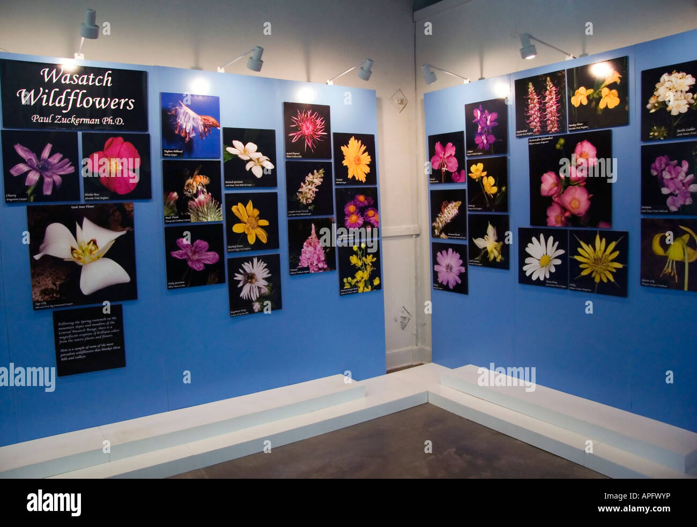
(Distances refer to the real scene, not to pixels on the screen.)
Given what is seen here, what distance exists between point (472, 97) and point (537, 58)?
77 cm

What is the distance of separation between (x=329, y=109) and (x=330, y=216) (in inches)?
44.9

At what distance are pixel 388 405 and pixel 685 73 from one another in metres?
3.88

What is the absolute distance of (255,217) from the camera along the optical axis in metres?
5.73

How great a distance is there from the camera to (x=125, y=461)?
4.62m

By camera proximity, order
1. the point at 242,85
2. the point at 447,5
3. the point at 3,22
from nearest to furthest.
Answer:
the point at 3,22, the point at 242,85, the point at 447,5

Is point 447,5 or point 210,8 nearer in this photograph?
point 210,8

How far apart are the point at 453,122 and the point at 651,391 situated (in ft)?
11.2

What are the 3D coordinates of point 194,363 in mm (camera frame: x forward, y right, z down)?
(5477, -1448, 945)

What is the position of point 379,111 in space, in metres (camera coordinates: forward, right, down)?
(7.05, 0.38, -1.84)

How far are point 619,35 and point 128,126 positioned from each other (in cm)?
437

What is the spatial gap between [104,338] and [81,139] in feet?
5.57

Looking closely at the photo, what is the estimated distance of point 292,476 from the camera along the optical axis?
14.9 feet

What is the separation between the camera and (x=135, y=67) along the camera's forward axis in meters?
5.05

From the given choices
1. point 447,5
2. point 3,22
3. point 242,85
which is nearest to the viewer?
point 3,22

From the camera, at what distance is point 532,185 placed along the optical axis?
5773 millimetres

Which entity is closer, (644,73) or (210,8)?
(644,73)

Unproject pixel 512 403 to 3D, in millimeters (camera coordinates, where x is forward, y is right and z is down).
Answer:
(5492, 1548, 1323)

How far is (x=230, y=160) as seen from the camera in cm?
557

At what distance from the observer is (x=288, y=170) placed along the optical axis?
591 cm

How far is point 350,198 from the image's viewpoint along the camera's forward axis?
6.36 metres

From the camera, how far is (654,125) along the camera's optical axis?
4762 mm
